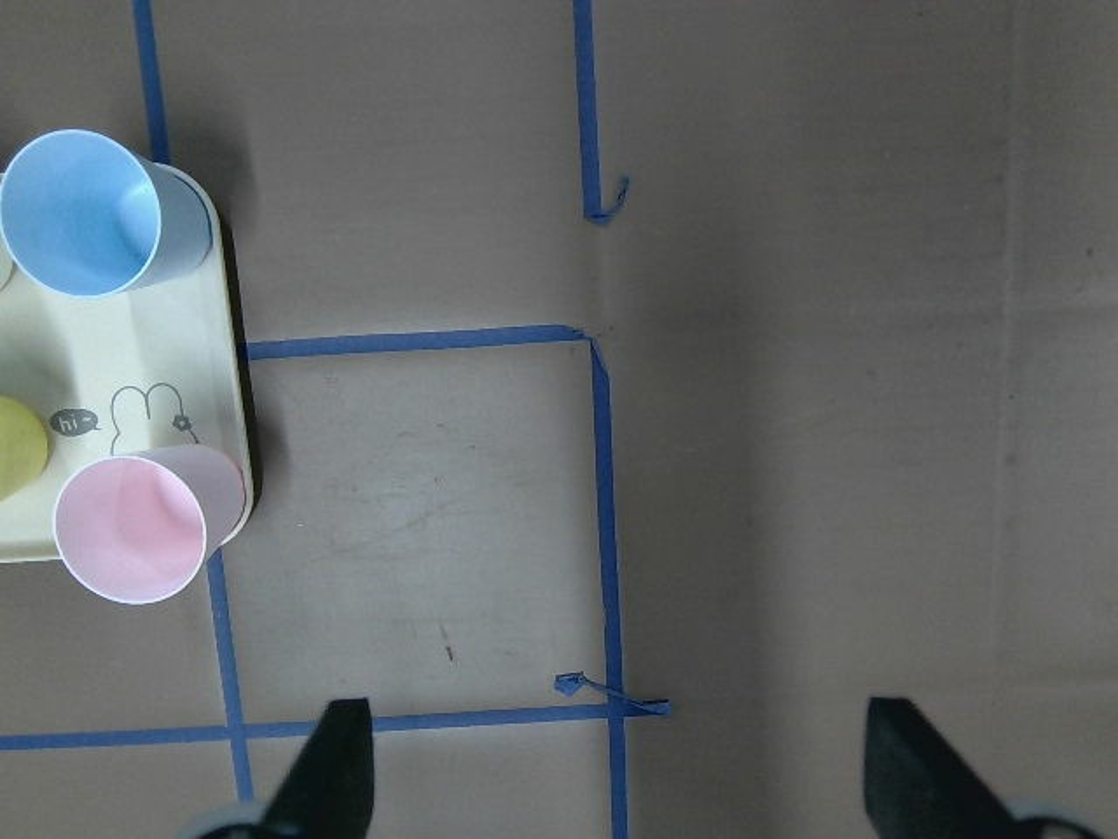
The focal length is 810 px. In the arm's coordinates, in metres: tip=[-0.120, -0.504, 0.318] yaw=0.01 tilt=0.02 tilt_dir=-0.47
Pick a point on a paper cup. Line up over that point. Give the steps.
Paper cup: pixel (98, 222)
Spot straight below the gripper: (579, 452)
Gap right in the image ≈ -0.263 m
Gap up in the image ≈ 0.138 m
Image right, in the arm's axes = (cos(yaw), sin(yaw)) = (cos(0.01), sin(0.01)) = (1.000, 0.010)
Image up, in the arm's axes = (-sin(yaw), cos(yaw)) = (-0.010, 1.000)
Move = gap right · image right + gap up · image up = -0.263 · (1.000, 0.010) + 0.138 · (-0.010, 1.000) = (-0.264, 0.135) m
New position = tip + move = (-0.120, -0.504) + (-0.264, 0.135) = (-0.384, -0.369) m
Length of the move = √((-0.264)² + 0.135²) = 0.297 m
Already lined up (within 0.02 m)? 0.297 ≥ 0.02, so no
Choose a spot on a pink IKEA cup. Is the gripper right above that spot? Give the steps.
Pink IKEA cup: pixel (142, 520)
Spot straight below the gripper: (579, 452)
Gap right in the image ≈ -0.252 m
Gap up in the image ≈ -0.029 m
Image right, in the arm's axes = (cos(yaw), sin(yaw)) = (cos(0.01), sin(0.01)) = (1.000, 0.010)
Image up, in the arm's axes = (-sin(yaw), cos(yaw)) = (-0.010, 1.000)
Move = gap right · image right + gap up · image up = -0.252 · (1.000, 0.010) + (-0.029) · (-0.010, 1.000) = (-0.252, -0.032) m
New position = tip + move = (-0.120, -0.504) + (-0.252, -0.032) = (-0.372, -0.536) m
Length of the move = √((-0.252)² + (-0.032)²) = 0.254 m
Lined up (within 0.02 m)? 0.254 ≥ 0.02, so no
